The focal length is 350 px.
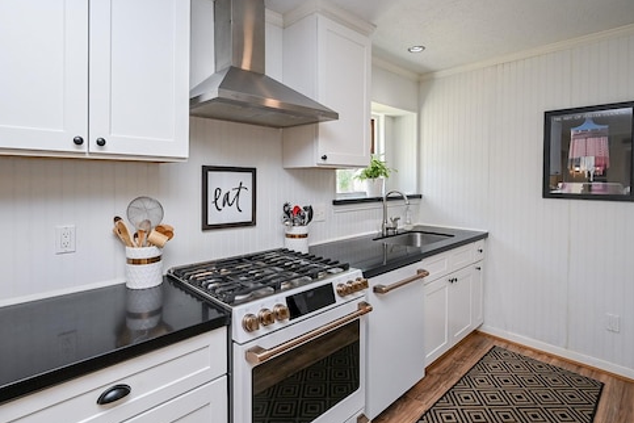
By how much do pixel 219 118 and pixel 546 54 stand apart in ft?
8.31

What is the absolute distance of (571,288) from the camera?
2.75 metres

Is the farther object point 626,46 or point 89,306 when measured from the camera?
point 626,46

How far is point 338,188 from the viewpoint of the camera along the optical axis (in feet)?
9.45

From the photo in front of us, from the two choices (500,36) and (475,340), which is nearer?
(500,36)

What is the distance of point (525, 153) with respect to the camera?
2860 mm

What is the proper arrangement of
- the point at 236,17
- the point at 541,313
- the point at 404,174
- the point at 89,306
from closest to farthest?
the point at 89,306
the point at 236,17
the point at 541,313
the point at 404,174

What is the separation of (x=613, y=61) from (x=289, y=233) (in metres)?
2.51

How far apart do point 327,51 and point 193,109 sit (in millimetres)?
878

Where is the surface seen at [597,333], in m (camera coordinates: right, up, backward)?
(1.97, -0.84, -2.68)

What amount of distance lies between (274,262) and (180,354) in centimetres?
78

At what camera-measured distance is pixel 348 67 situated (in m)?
2.09

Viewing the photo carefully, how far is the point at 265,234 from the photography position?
216cm

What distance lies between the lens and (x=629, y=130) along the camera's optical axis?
2422 millimetres

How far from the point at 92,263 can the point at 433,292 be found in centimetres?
202

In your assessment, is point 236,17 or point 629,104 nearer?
point 236,17

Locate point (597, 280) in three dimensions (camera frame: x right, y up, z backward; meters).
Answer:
(1.97, -0.47, -2.64)

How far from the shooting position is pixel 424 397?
7.58ft

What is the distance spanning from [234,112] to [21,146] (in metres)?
0.88

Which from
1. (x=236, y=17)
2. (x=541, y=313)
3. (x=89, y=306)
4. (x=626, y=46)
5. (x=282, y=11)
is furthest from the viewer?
(x=541, y=313)

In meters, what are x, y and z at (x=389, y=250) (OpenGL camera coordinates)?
(0.46, -0.24, -2.35)

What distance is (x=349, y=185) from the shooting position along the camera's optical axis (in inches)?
120

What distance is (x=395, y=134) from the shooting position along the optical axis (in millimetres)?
3533
